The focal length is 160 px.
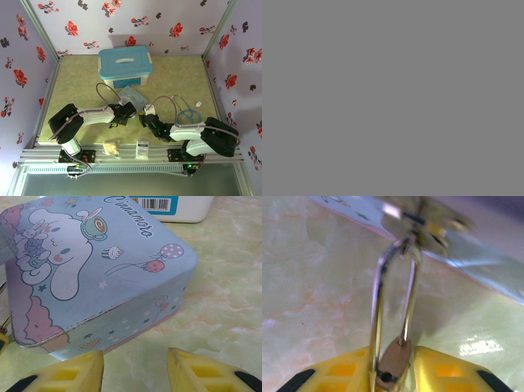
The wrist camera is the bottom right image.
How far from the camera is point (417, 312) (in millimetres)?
96

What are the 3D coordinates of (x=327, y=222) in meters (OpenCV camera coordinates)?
(-0.040, -0.045, 0.099)

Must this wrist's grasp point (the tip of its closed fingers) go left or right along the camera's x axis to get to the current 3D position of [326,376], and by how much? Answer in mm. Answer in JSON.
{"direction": "left", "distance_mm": 26}

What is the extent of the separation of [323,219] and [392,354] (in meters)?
0.09

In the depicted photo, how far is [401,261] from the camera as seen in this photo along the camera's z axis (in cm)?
9.5

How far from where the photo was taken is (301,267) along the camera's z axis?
104 mm

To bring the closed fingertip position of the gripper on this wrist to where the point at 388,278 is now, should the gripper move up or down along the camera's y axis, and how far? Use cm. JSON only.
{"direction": "up", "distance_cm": 3.9}

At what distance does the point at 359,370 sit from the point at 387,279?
52 millimetres

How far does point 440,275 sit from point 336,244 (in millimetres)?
66

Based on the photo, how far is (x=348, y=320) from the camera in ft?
0.34

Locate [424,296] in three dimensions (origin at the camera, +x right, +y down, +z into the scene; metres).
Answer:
(0.018, 0.002, 0.095)

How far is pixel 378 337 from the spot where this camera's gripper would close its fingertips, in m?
0.01

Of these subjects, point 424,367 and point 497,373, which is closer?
point 424,367

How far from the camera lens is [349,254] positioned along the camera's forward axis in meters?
0.10

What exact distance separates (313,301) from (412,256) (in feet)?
0.23

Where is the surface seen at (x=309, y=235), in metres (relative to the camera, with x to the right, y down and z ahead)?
(-0.053, -0.037, 0.101)

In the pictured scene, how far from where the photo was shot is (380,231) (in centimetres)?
9.4

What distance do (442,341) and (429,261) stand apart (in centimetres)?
4.8

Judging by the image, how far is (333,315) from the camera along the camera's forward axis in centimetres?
10.4

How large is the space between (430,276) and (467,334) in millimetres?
40

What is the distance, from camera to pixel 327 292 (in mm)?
103

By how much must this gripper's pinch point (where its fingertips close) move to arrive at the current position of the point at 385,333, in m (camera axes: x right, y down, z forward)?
(-0.006, -0.005, 0.005)

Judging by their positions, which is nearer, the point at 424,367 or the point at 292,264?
the point at 424,367

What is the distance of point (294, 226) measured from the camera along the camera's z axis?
10.2 centimetres
